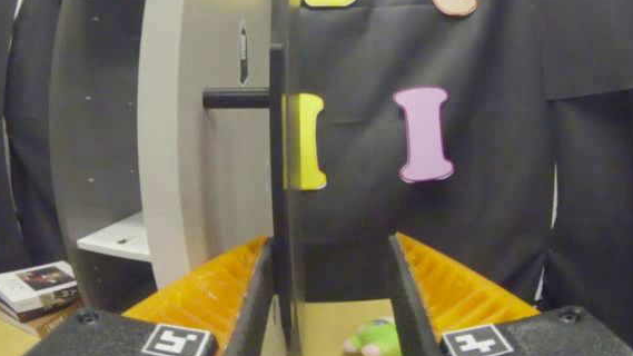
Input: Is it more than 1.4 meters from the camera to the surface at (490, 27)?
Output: No.
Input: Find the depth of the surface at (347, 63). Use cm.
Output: 95.8 centimeters.
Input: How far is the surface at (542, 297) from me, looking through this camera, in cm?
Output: 99.4 centimeters.
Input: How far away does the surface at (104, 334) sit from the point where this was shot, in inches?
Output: 2.8 inches.
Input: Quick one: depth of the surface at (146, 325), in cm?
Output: 8.0 centimeters.
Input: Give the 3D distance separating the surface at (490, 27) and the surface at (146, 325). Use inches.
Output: 45.7 inches.
